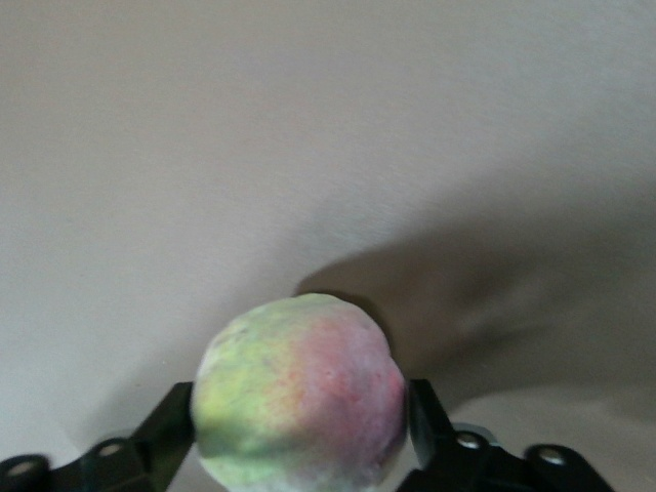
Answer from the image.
For the yellow-green fruit at x=298, y=405 versus the surface at x=92, y=173, closer to the camera is the yellow-green fruit at x=298, y=405.
The distance from the camera to the surface at x=173, y=309 exceeds that to the surface at x=160, y=142 by 3.0 centimeters.
In this photo, of the surface at x=81, y=123 and the surface at x=199, y=159, the one closer to the camera is the surface at x=199, y=159.
The surface at x=270, y=212 sits 17.3 centimeters from the camera.
As far as I can tell, the surface at x=132, y=55 is 18.7 centimeters from the camera.
Taking depth into account, the yellow-green fruit at x=298, y=405 and the surface at x=199, y=159 are 12.2 centimeters apart.
